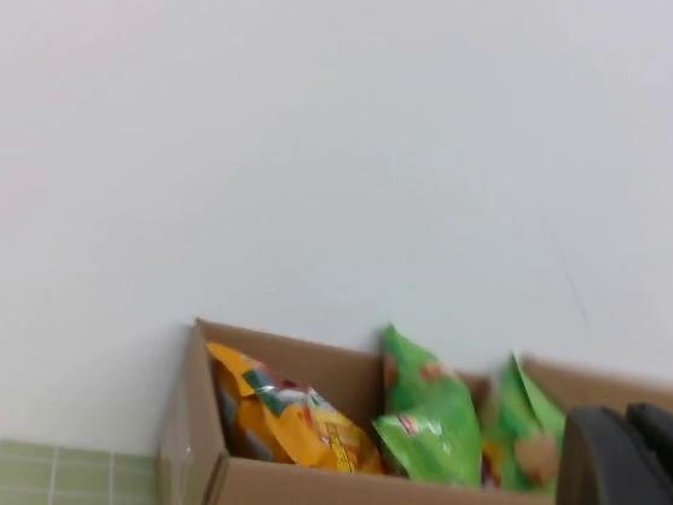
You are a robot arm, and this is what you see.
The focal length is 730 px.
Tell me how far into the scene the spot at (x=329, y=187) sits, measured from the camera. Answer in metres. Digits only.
0.606

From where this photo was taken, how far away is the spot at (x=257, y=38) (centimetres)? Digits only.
55.3

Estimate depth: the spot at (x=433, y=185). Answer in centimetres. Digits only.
62.6

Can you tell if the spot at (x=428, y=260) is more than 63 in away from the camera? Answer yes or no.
no

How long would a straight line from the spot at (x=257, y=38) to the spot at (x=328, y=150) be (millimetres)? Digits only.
102

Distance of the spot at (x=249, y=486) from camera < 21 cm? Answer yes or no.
no

